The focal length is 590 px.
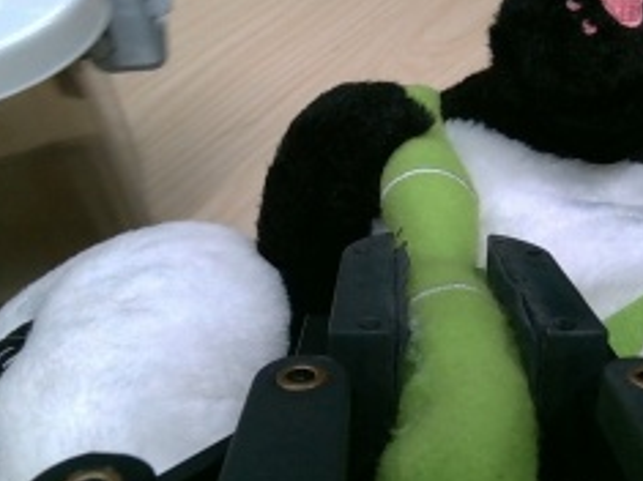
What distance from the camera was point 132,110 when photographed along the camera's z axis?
360mm

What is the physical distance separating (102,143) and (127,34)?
0.129ft

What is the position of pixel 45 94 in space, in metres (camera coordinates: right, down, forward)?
(-0.083, -0.044, 0.190)

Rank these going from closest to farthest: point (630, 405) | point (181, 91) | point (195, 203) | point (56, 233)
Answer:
point (630, 405) < point (56, 233) < point (195, 203) < point (181, 91)

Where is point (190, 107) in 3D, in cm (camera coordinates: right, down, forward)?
(-7.5, -7.7, 35.7)

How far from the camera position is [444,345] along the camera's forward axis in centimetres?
7.8

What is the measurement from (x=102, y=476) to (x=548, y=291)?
6.0 cm

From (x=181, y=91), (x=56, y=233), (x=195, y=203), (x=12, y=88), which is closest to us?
(x=12, y=88)

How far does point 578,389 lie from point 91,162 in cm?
19.5

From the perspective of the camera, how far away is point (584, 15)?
0.129m

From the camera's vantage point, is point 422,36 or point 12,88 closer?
point 12,88

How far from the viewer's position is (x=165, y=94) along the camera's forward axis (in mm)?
368

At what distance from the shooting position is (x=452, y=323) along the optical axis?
8.1 cm

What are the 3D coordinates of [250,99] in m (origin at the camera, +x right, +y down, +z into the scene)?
(-0.040, -0.082, 0.357)

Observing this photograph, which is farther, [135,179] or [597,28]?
[135,179]

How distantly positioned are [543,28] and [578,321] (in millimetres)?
80

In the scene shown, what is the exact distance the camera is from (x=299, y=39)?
392 millimetres

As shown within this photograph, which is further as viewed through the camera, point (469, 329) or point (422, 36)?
point (422, 36)

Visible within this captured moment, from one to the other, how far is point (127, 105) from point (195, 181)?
0.273ft

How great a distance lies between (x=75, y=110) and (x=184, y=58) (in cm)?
19.9

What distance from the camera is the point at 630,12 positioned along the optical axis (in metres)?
0.127

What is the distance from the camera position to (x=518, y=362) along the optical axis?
77 millimetres

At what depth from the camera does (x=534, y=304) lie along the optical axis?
78mm
